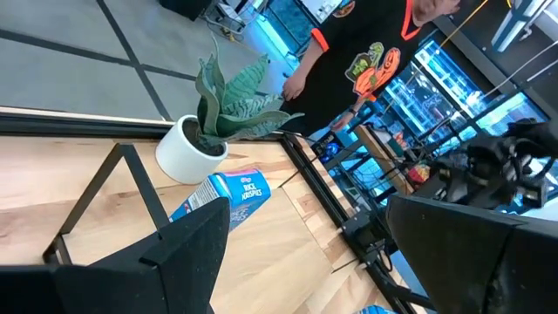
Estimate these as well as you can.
Q1. I need to line up with the potted plant. How far sideways?
A1. 7.7 cm to the left.

Q2. What is the lateral distance, with direction, from the gripper tips to the box near [241, 186]?
A2. 5.2 cm to the left.

Q3. Is the box near [241, 186] beyond where the jaws end up after a 21 cm advance along their pointing direction?
A3. No.

Q4. Tell me how much farther the gripper must advance to line up with the potted plant.
A4. 28.2 cm.

